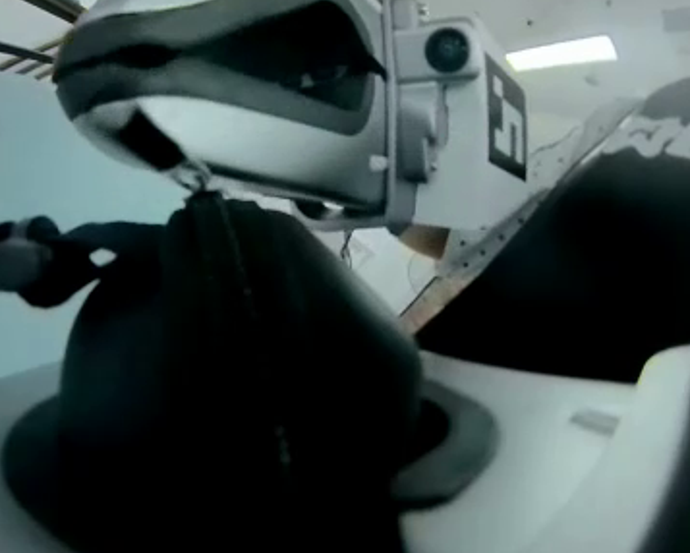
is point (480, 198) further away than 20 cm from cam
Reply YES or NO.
NO
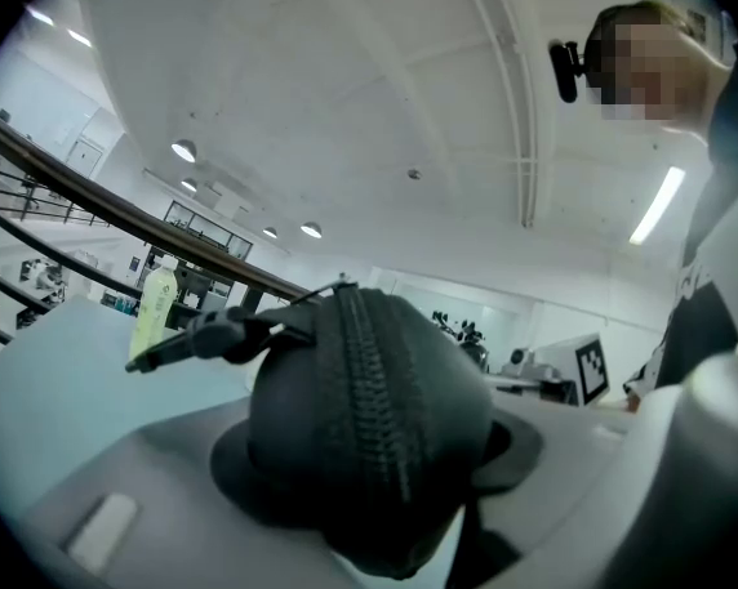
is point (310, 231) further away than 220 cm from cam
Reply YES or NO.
YES
